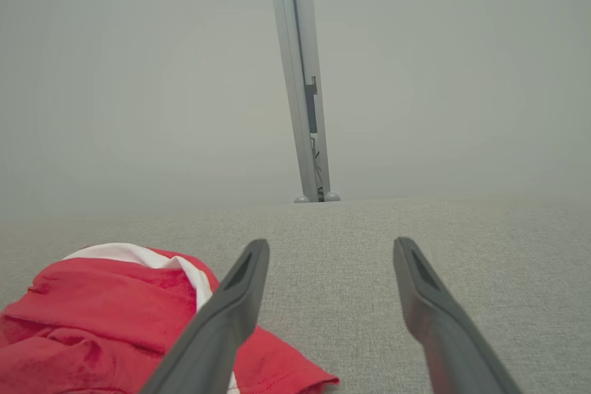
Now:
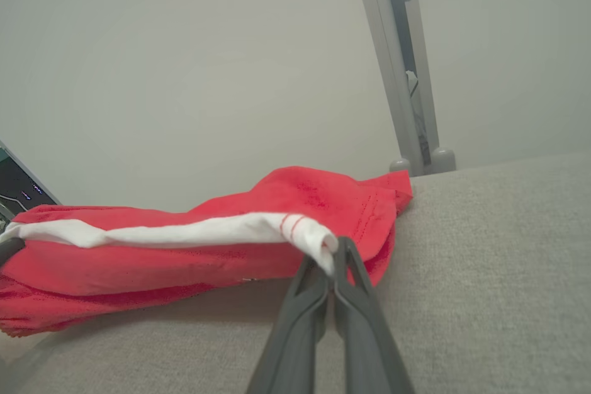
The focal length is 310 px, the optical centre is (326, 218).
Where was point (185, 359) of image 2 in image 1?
hidden
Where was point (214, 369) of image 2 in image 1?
hidden
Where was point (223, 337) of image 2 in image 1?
hidden
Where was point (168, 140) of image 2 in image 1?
[86, 142]
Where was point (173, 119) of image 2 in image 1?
[96, 125]
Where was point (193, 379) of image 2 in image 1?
hidden
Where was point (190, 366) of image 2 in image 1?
hidden
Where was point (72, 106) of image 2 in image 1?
out of view
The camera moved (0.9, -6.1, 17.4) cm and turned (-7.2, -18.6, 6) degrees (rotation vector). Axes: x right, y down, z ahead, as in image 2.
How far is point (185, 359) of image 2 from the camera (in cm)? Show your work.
Match in image 1: hidden, so can't triangulate
Depth ≈ 19.4 cm
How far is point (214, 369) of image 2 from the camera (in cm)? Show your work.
Match in image 1: hidden, so can't triangulate
Depth ≈ 17.9 cm
